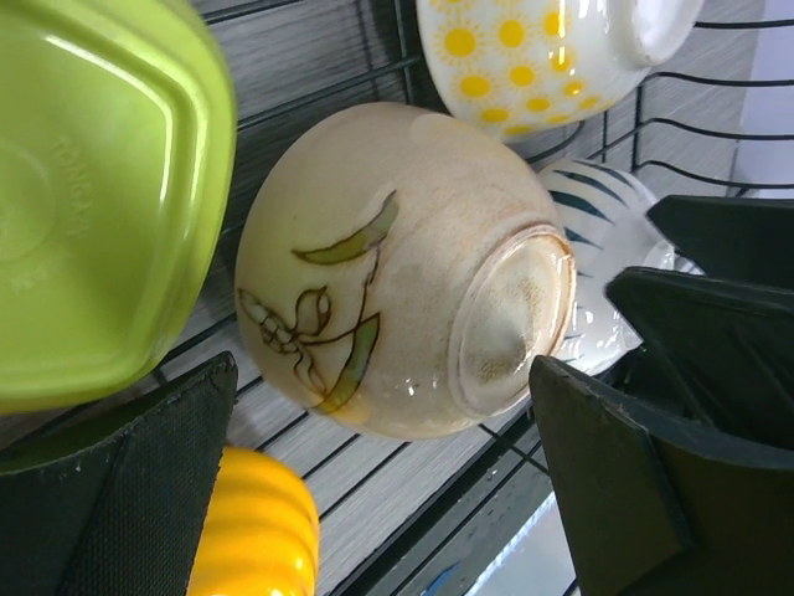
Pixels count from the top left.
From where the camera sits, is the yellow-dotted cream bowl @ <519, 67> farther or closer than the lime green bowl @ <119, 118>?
farther
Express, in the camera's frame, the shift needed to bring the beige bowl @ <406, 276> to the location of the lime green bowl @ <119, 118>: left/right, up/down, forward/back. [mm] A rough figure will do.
left: 45, then up: 22, then back: 46
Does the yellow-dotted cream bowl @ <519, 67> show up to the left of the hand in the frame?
No.
